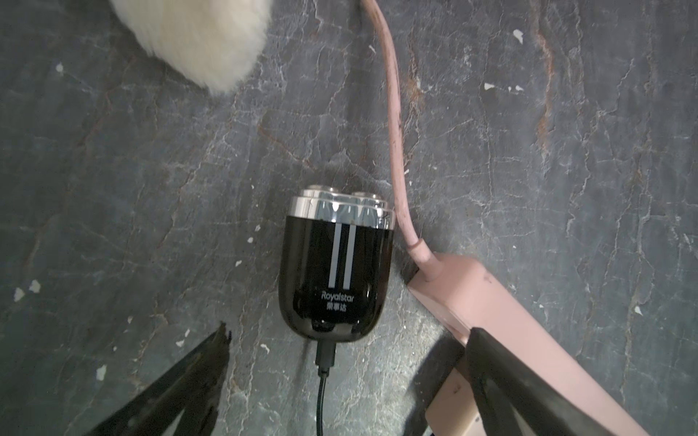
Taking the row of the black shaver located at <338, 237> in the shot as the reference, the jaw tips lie below it.
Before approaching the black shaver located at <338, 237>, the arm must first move 4 mm to the left and 30 mm up.
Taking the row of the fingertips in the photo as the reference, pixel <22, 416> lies below it.
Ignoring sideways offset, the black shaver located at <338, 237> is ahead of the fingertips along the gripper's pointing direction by 26 mm.
